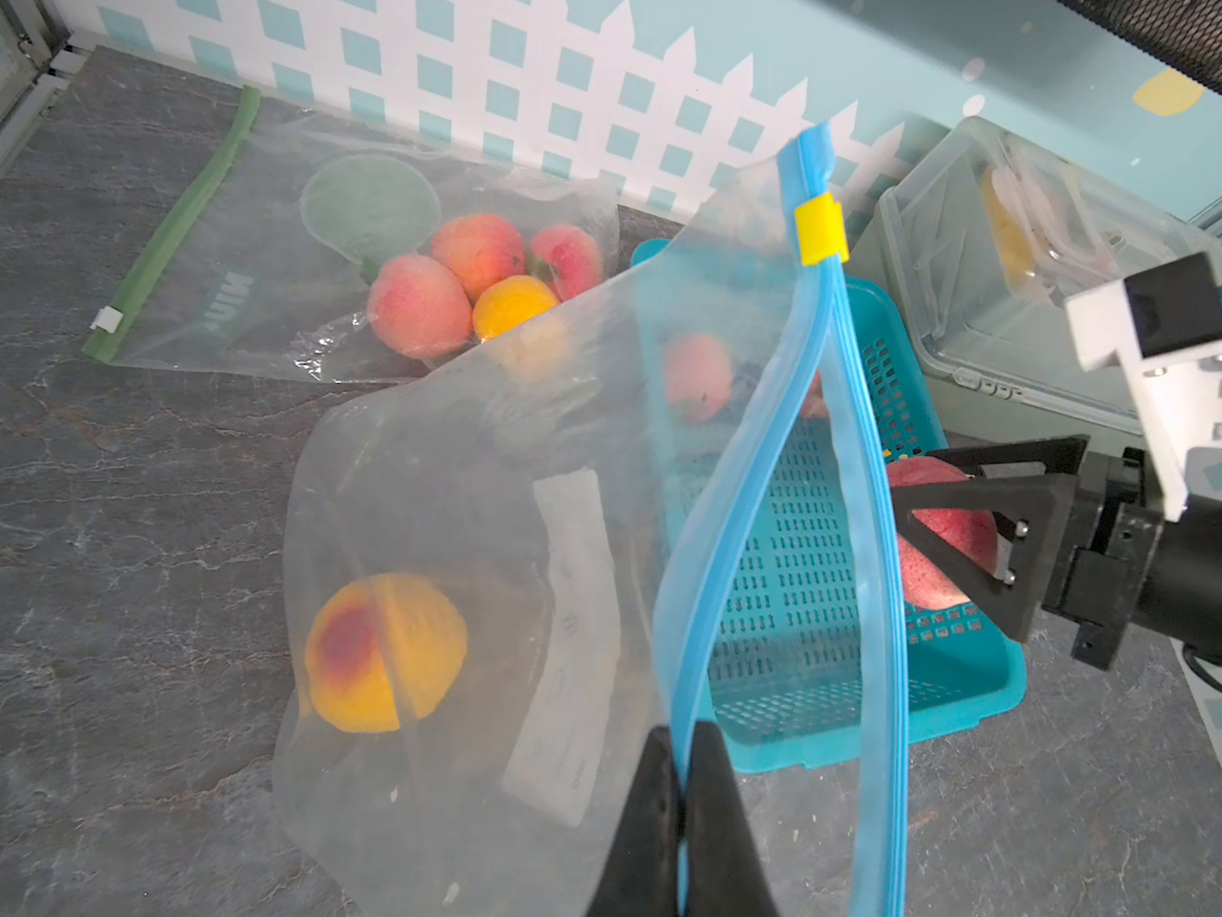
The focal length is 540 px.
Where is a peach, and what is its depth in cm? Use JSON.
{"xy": [478, 243], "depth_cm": 42.0}
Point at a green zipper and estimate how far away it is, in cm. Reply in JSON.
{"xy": [102, 344], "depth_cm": 34.4}
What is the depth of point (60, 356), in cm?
33.4
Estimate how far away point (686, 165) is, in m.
0.595
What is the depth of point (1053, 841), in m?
0.457
